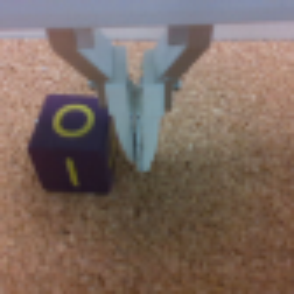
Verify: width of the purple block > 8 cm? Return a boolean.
false
